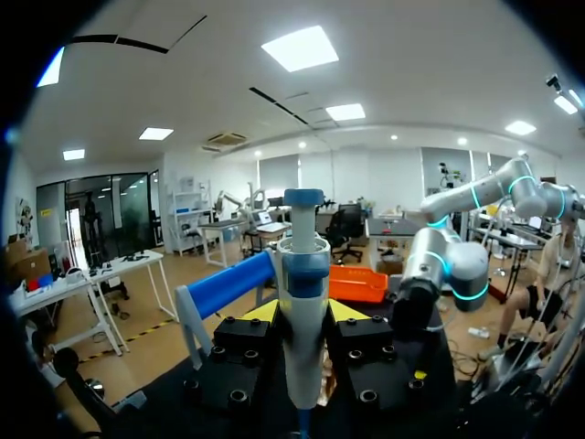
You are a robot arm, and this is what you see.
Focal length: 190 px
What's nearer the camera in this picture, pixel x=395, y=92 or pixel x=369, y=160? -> Pixel x=395, y=92.
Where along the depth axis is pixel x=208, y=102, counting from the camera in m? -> Around 2.10 metres.
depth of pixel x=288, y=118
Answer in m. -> Around 3.17 metres.
